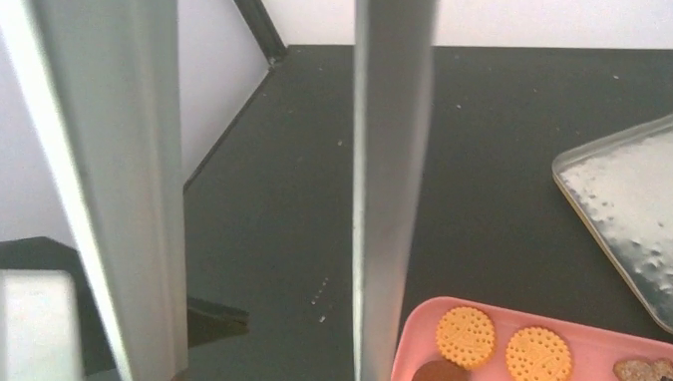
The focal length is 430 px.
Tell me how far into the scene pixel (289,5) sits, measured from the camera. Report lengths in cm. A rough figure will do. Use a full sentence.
Pixel (289,5) has a depth from the camera of 70 centimetres.

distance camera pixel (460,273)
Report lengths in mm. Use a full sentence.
From the viewpoint of this photo, pixel (460,273) is 387 millimetres away.

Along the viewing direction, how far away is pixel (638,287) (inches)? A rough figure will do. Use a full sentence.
From where the picture was taken, pixel (638,287) is about 13 inches away.

